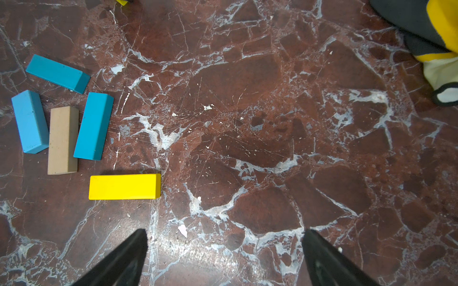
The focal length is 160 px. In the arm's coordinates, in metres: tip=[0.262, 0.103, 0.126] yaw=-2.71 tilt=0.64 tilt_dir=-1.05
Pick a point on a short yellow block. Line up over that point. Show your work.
Short yellow block: pixel (139, 186)
Going straight down, the gripper lands at: (231, 200)
Offset right in the image ~ -0.120 m
Offset up in the image ~ 0.016 m
Image right, in the arm's axes = (cos(yaw), sin(yaw)) = (cos(-2.71), sin(-2.71)) = (-0.908, -0.418)
Image up, in the arm's axes = (-sin(yaw), cos(yaw)) = (0.418, -0.908)
Move = offset right * image right + offset up * image up = -0.120 * (-0.908, -0.418) + 0.016 * (0.418, -0.908) = (0.116, 0.036) m
Goal = tip + move = (0.262, 0.103) + (0.116, 0.036) = (0.378, 0.139) m
Length of the move = sqrt(0.116**2 + 0.036**2) = 0.121 m
Lined up to begin with (within 0.02 m)? 0.121 >= 0.02, so no
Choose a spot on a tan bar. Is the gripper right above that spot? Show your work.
Tan bar: pixel (62, 164)
Going straight down, the gripper lands at: (231, 200)
Offset right in the image ~ -0.234 m
Offset up in the image ~ 0.042 m
Image right, in the arm's axes = (cos(yaw), sin(yaw)) = (cos(-2.71), sin(-2.71)) = (-0.908, -0.418)
Image up, in the arm's axes = (-sin(yaw), cos(yaw)) = (0.418, -0.908)
Move = offset right * image right + offset up * image up = -0.234 * (-0.908, -0.418) + 0.042 * (0.418, -0.908) = (0.230, 0.060) m
Goal = tip + move = (0.262, 0.103) + (0.230, 0.060) = (0.492, 0.163) m
Length of the move = sqrt(0.230**2 + 0.060**2) = 0.238 m
Lined up (within 0.02 m)? 0.238 >= 0.02, so no
